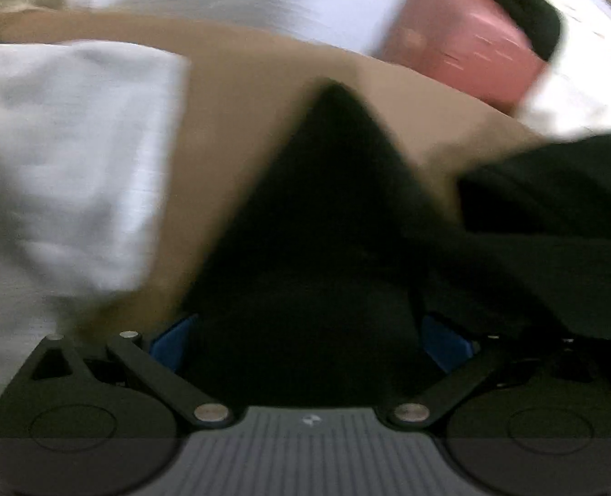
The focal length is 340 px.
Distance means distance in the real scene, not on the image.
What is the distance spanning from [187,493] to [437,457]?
45 mm

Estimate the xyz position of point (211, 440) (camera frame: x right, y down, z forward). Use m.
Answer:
(-0.018, 0.037, 0.056)

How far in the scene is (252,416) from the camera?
0.06 metres

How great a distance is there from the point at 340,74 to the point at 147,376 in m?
0.25

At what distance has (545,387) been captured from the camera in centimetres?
6.3

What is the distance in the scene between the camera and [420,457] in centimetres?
5.1

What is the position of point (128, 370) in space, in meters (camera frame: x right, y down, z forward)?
(-0.047, 0.033, 0.078)

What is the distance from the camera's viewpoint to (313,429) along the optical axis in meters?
0.06

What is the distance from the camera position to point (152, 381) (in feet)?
0.24

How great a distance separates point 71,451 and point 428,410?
2.95 inches

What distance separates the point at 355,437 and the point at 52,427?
0.06 m

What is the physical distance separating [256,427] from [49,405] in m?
0.05

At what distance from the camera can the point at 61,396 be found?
0.06 meters

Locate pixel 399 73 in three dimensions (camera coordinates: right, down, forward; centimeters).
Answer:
(8.0, -15.0, 25.6)

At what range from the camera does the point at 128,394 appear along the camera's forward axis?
0.213 feet

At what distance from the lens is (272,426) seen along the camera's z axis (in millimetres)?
61

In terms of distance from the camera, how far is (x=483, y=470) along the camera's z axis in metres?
0.04
